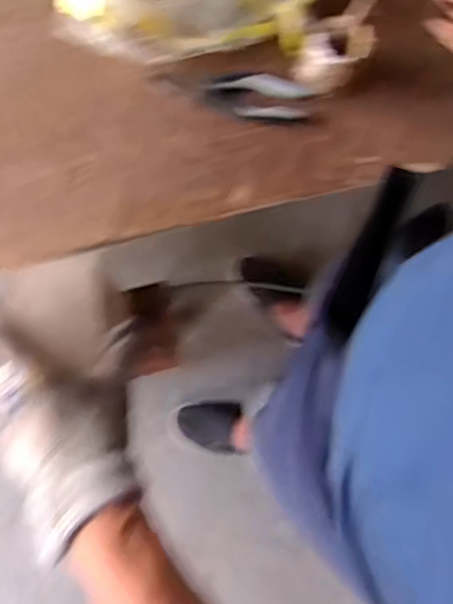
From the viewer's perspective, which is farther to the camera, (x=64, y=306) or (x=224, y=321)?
(x=224, y=321)

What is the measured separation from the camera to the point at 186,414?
52.14 inches

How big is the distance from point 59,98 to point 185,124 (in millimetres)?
161

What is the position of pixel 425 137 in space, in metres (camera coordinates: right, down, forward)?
(0.248, -0.208, 0.708)

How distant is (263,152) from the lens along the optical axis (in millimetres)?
688

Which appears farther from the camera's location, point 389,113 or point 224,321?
point 224,321

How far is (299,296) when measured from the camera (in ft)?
4.393

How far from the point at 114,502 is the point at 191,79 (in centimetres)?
48.8

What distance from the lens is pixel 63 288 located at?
0.513m

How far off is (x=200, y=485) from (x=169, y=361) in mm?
350

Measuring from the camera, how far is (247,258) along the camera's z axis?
1349 millimetres

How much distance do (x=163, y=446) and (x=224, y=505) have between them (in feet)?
0.622

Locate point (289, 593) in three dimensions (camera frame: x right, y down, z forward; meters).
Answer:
(0.128, 0.609, 1.392)

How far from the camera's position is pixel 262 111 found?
679 mm

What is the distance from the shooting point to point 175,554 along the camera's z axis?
1343 millimetres

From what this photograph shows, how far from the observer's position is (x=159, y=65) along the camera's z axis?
659 millimetres

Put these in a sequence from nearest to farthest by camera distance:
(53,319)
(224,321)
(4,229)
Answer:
1. (53,319)
2. (4,229)
3. (224,321)

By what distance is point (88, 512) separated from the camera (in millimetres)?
383

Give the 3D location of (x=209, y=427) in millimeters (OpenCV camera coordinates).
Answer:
(-42, 262, 1329)

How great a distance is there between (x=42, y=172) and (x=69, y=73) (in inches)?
5.07

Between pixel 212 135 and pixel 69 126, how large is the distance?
0.177 metres

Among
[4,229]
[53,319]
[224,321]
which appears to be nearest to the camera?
[53,319]
